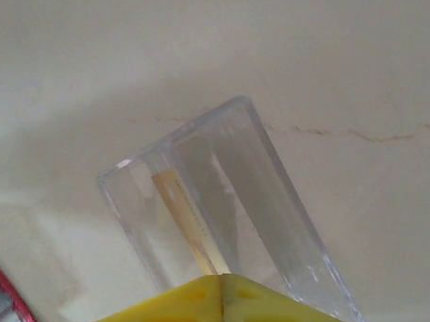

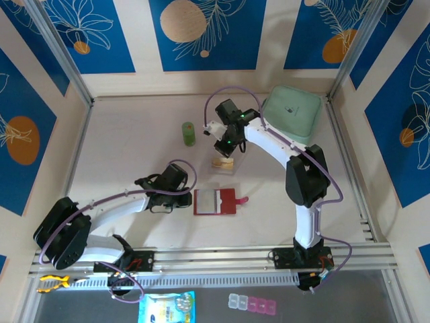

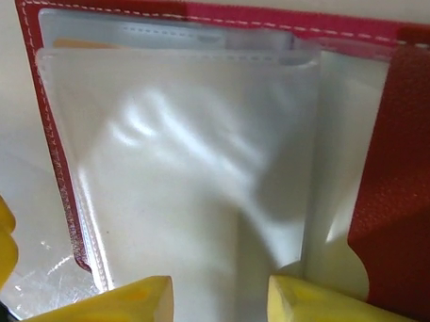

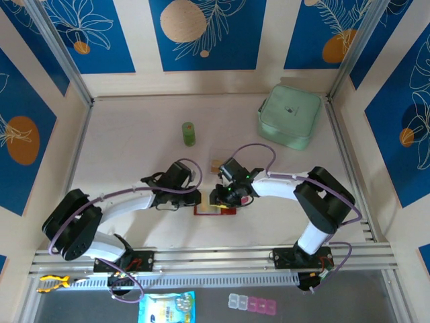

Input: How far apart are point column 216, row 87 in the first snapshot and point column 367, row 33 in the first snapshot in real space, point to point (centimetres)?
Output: About 8.0 cm, straight-line.
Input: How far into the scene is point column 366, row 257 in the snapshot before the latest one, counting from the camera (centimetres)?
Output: Roughly 7.2 cm from the viewpoint.
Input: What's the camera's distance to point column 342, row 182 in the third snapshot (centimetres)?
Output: I'd say 7.3 cm.
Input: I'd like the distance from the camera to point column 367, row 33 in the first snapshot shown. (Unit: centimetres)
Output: Looks like 18.3 cm.
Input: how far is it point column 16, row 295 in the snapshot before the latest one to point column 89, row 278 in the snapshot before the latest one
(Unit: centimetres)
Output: That's roughly 11.6 cm.
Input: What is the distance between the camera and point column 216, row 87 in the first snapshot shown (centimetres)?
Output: Looks like 18.6 cm.
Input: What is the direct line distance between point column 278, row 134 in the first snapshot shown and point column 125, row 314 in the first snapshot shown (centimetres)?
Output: I'd say 13.4 cm.
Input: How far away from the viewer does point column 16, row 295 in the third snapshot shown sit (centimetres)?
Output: About 24.6 cm.
